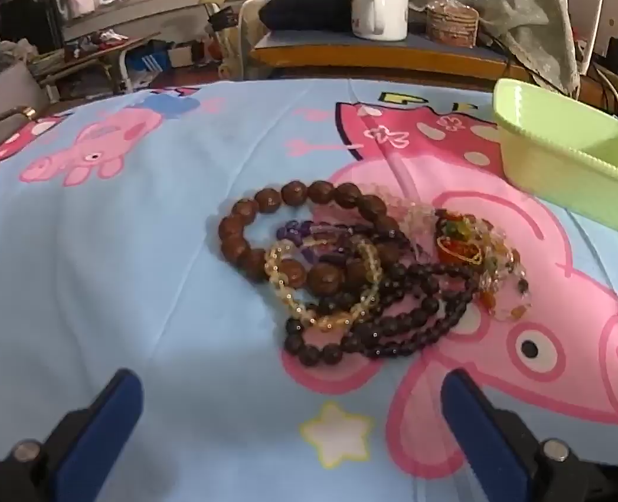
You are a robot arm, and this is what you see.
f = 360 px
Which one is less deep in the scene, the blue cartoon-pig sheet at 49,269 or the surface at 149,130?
The blue cartoon-pig sheet at 49,269.
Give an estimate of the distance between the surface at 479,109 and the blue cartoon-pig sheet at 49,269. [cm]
44.1 cm.
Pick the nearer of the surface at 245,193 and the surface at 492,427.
The surface at 492,427.
